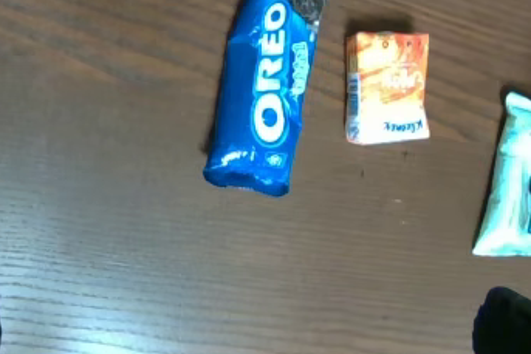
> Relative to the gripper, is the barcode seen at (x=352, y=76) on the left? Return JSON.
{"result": false}
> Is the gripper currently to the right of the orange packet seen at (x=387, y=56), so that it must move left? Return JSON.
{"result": false}
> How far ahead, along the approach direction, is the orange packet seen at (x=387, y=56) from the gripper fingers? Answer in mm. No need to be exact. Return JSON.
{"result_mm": 250}
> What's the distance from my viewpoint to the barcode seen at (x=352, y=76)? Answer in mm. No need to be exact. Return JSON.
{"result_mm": 338}
